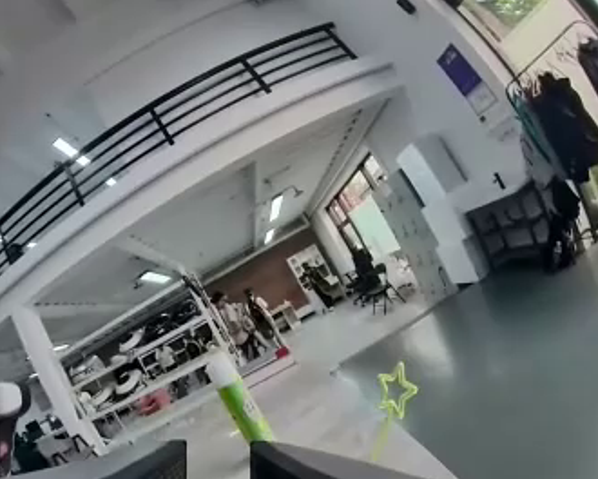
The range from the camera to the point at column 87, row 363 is 2.34 meters.
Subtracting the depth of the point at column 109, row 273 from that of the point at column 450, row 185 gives -0.51 meters.
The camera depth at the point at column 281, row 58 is 3.45 meters.
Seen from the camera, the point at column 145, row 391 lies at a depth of 2.37 meters.
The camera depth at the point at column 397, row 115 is 3.68 meters.
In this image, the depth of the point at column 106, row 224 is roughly 2.46 meters.
